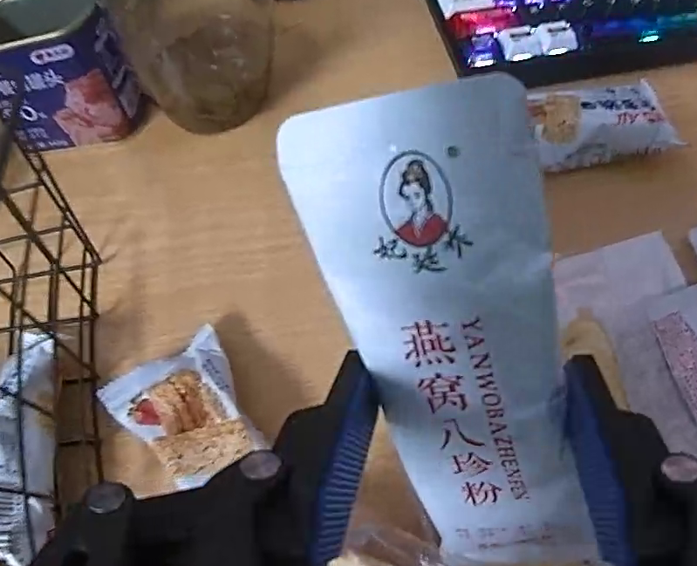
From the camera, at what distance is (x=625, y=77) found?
27.6 cm

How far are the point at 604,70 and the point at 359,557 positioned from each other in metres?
0.28

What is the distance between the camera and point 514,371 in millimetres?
103

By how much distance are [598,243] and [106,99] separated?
260mm

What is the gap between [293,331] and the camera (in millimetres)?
231

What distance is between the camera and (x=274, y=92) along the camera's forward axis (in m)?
0.28

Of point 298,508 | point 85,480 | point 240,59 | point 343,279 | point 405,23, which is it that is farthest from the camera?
point 405,23

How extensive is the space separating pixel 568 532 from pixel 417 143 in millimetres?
99

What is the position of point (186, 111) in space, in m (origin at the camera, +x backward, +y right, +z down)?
(-0.255, -0.086, -0.084)

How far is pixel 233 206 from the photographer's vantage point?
0.846ft

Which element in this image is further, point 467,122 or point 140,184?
point 140,184

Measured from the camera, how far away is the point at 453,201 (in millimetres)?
86

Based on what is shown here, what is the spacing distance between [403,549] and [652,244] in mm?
183

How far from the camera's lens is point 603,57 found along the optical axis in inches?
10.40

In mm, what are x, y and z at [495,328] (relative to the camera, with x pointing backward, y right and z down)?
(-97, 27, 9)

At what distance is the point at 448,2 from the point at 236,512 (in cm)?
28.7

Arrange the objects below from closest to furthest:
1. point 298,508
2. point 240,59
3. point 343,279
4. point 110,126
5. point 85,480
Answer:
point 298,508 → point 343,279 → point 85,480 → point 240,59 → point 110,126

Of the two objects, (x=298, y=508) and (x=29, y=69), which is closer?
(x=298, y=508)

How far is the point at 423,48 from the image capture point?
0.29 metres

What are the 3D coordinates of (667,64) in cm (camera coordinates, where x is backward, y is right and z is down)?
(-27.8, 20.2, -14.0)

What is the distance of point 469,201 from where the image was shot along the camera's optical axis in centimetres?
8.6

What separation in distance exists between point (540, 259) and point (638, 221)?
0.610 ft

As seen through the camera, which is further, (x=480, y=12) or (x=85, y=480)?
(x=480, y=12)
